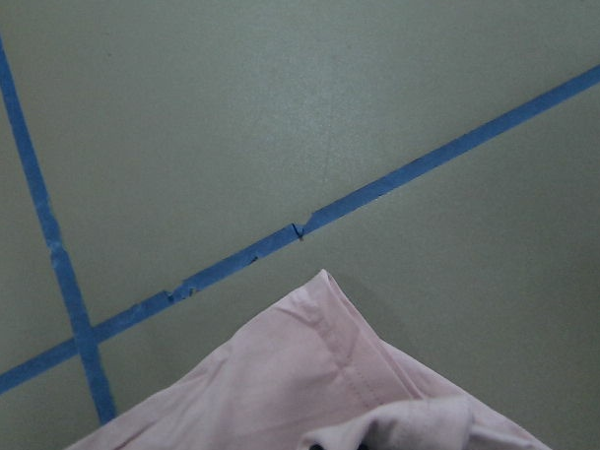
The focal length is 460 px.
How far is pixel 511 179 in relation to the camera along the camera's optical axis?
0.818ft

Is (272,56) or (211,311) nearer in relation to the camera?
(211,311)

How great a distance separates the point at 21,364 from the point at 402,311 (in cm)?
19.9

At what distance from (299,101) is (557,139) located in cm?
15.1

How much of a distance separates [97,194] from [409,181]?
0.184 meters

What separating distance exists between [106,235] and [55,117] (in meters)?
0.101

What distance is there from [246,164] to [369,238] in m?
0.086

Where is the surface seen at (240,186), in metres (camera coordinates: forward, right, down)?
(0.265, -0.034, -0.022)

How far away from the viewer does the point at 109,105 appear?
0.989 feet

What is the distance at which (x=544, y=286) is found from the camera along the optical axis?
22.5 centimetres

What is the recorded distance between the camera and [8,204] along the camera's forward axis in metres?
0.278

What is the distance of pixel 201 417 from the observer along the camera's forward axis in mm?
216

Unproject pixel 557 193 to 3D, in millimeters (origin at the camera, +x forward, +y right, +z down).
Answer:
(243, 137, -17)

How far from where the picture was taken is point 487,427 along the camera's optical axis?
19.9 centimetres

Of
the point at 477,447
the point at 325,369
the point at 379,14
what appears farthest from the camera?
the point at 379,14

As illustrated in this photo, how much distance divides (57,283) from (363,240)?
17.0 centimetres

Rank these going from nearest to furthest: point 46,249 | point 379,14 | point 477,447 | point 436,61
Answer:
1. point 477,447
2. point 46,249
3. point 436,61
4. point 379,14

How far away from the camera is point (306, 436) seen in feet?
0.623

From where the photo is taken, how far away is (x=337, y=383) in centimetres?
21.5

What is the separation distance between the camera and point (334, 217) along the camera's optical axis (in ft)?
0.824

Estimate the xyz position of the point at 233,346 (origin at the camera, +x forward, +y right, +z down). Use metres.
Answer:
(0.227, -0.033, 0.061)

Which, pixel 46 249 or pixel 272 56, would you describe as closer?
pixel 46 249

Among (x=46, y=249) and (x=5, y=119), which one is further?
(x=5, y=119)
